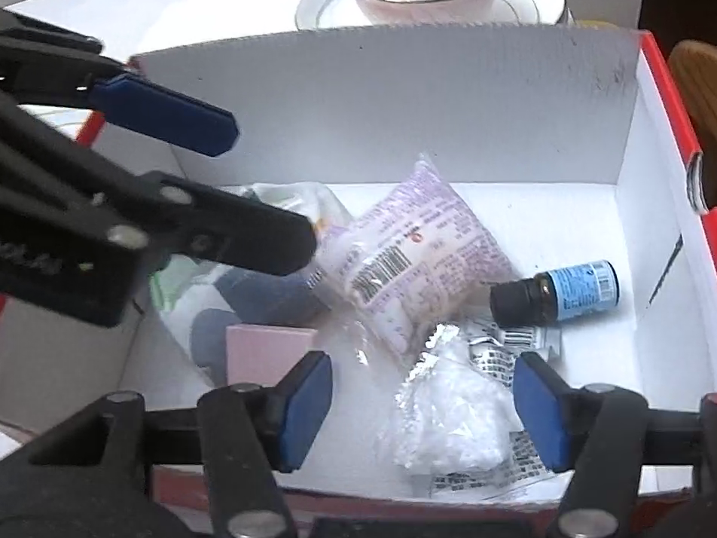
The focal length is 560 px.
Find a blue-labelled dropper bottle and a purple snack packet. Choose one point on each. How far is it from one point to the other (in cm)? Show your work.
Blue-labelled dropper bottle: pixel (556, 292), depth: about 25.8 cm
Purple snack packet: pixel (414, 253), depth: about 24.3 cm
Offset across the image: about 6.9 cm
Depth offset = 25.8 - 24.3 = 1.5 cm
Distance = sqrt(offset across the image^2 + depth offset^2) = sqrt(6.9^2 + 1.5^2) = 7.1 cm
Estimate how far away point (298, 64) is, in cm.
28.0
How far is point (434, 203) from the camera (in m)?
0.259
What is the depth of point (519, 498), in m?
0.214
